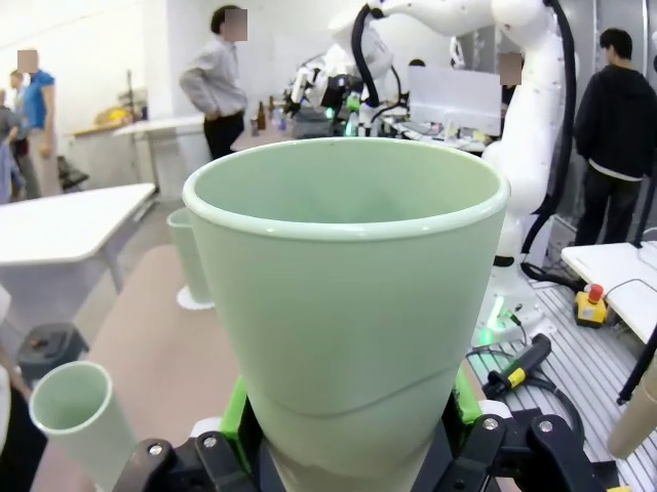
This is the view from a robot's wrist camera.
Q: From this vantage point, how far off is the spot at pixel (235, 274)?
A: Somewhere near 3 inches.
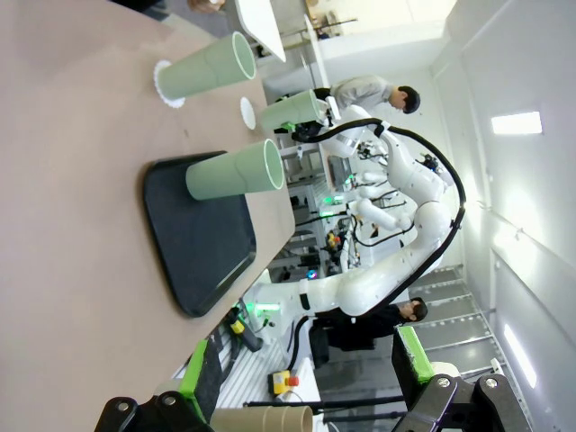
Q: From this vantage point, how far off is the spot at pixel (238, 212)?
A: Somewhere near 30 inches.
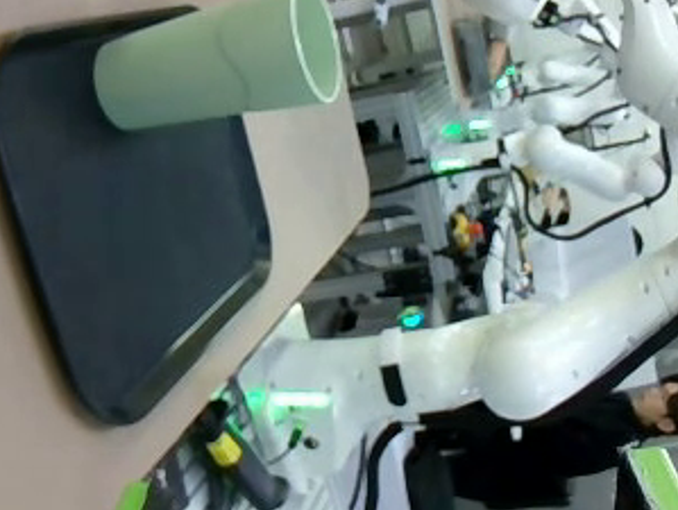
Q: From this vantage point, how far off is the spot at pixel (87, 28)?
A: Somewhere near 21 inches.
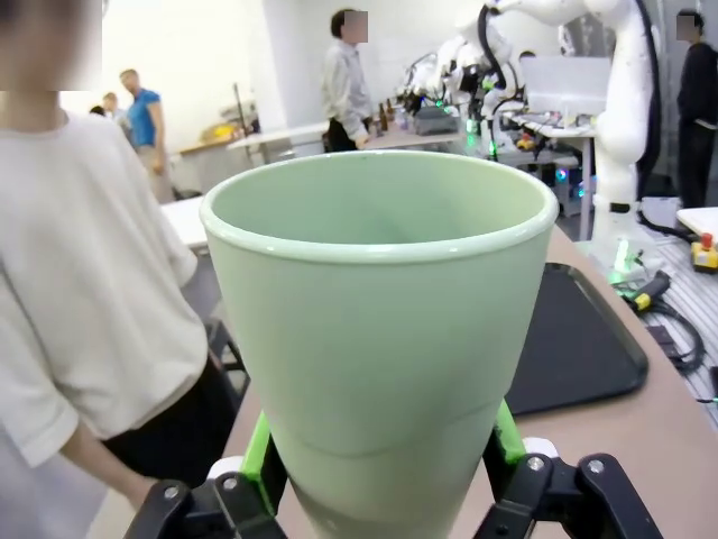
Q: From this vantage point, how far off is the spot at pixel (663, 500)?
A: Somewhere near 11 inches.
